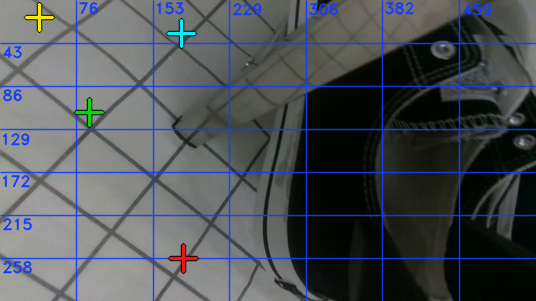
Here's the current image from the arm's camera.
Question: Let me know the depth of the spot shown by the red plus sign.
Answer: 24.9cm

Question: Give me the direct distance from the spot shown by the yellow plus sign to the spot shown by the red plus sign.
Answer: 17.1cm

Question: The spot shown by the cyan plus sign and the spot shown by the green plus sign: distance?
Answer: 8.6cm

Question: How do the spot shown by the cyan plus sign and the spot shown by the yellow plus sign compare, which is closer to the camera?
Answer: the spot shown by the yellow plus sign

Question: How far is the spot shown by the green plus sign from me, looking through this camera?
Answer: 23.2cm

